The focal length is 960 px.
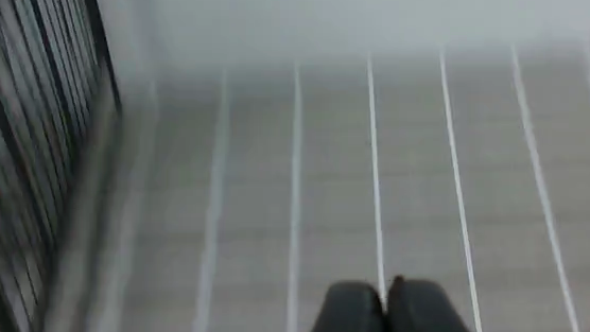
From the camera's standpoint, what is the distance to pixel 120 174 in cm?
62.3

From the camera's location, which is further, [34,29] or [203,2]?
[203,2]

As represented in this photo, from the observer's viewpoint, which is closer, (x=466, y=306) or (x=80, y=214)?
(x=466, y=306)

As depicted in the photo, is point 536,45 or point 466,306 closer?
point 466,306

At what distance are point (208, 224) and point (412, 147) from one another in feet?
0.45

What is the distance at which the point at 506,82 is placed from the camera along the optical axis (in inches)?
25.48

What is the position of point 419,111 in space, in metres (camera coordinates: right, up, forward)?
(0.083, 0.036, 0.634)

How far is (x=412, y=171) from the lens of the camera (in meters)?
0.59

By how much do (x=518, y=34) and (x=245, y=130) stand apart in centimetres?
19.4

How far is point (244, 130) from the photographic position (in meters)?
0.64

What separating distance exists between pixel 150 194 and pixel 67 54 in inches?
3.94

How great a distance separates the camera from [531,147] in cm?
59.8

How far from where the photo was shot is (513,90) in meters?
0.64

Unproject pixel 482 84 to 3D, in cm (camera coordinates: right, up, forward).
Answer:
(12.8, 5.6, 64.8)

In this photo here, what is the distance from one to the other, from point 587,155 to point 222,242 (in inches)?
9.04

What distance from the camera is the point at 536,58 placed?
650mm

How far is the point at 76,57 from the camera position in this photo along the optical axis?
59.1 centimetres

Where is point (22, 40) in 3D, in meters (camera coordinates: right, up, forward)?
(-0.147, 0.068, 0.529)

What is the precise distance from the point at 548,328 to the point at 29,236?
0.909 feet

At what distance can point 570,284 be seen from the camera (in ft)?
1.70
